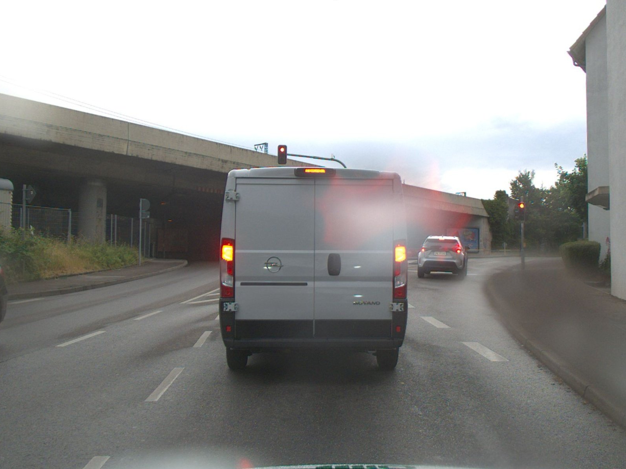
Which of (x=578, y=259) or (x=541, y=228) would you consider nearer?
(x=578, y=259)

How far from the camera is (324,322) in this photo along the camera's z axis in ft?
21.6

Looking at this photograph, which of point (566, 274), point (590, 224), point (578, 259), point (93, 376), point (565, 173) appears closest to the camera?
point (93, 376)

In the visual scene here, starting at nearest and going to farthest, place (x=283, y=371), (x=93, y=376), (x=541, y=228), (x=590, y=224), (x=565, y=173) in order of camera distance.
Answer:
(x=283, y=371)
(x=93, y=376)
(x=590, y=224)
(x=565, y=173)
(x=541, y=228)

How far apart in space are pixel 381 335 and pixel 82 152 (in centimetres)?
3141

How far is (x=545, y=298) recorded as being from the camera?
564 inches

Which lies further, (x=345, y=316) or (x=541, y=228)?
(x=541, y=228)

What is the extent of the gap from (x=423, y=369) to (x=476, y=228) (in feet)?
221

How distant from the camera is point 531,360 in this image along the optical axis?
8.04 meters

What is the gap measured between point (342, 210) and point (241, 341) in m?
1.67

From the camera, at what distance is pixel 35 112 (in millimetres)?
30912

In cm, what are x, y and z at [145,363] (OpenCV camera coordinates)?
(-204, 150, 776)

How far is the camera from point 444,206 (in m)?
63.8

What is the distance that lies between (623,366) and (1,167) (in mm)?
33991

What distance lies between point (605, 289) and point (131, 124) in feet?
88.6

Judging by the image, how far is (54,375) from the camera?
720 cm

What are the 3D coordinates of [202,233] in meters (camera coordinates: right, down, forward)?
(-12.83, -0.10, 73.66)

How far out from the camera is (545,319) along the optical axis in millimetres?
10922

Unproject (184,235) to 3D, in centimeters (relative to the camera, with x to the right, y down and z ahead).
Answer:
(-1488, 15, 7372)

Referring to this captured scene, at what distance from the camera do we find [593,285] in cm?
1751

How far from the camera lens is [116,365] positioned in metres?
7.68

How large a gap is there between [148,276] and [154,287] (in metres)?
5.25

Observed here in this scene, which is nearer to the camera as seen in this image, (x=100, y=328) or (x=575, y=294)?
(x=100, y=328)
